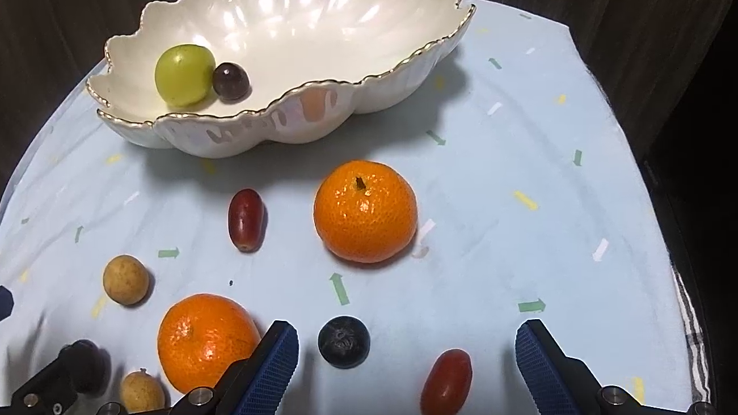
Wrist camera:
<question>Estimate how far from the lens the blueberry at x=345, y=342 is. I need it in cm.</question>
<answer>approx. 13.3 centimeters</answer>
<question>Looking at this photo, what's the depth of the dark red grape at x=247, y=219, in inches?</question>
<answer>approx. 6.3 inches</answer>
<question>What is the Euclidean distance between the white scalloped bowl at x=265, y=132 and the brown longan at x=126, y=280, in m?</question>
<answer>approx. 0.103 meters</answer>
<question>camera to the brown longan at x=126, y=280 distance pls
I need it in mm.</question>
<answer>approx. 132 millimeters</answer>
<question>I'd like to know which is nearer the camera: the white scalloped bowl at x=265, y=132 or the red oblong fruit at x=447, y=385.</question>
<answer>the red oblong fruit</answer>
